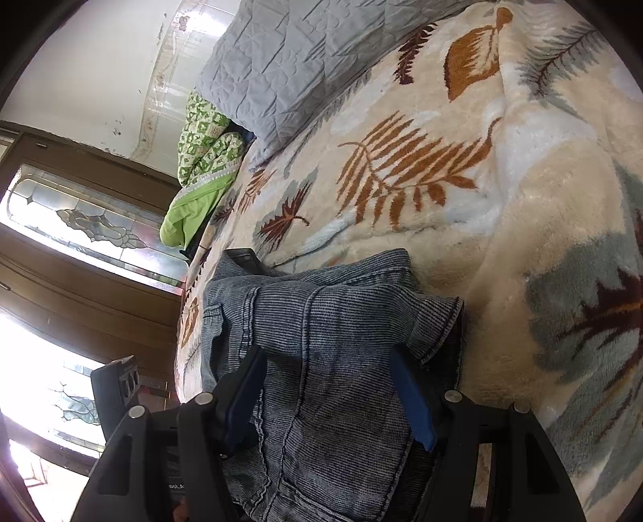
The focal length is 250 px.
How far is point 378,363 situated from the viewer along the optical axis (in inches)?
4.22

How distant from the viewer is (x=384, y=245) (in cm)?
15.9

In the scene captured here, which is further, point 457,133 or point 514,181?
point 457,133

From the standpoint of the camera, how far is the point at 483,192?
11.0cm

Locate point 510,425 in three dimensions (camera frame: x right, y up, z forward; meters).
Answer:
(0.058, -0.045, 0.052)

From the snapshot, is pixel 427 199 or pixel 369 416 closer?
pixel 369 416

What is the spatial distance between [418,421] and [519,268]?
6.9 centimetres

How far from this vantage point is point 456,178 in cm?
12.8

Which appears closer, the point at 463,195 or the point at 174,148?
the point at 463,195

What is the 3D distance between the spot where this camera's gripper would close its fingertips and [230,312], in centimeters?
7.8

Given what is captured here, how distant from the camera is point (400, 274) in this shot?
4.82 inches

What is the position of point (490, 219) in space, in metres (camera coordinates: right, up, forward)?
(0.085, 0.033, 0.104)

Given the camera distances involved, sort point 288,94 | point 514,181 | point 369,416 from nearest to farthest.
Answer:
point 514,181 < point 369,416 < point 288,94

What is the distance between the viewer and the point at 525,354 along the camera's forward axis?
68 mm

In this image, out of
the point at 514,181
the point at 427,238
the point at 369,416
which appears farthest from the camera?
the point at 427,238

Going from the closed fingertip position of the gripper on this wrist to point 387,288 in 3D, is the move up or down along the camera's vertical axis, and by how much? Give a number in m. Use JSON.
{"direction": "up", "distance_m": 0.034}

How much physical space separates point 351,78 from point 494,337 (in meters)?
0.402

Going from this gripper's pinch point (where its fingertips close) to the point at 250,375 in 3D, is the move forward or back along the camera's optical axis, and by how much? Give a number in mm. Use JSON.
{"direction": "back", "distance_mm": 37}

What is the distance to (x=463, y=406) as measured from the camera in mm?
64

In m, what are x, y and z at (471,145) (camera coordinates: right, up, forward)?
(0.096, 0.091, 0.123)

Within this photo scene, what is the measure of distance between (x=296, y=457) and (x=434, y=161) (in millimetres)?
211

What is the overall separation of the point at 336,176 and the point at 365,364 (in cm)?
19.7

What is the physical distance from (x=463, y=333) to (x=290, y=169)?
0.345 metres

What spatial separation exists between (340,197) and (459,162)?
0.117m

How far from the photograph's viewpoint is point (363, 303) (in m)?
0.112

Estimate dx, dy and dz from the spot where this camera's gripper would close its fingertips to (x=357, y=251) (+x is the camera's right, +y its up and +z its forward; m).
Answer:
(0.022, 0.060, 0.048)

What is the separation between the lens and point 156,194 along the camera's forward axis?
1011mm
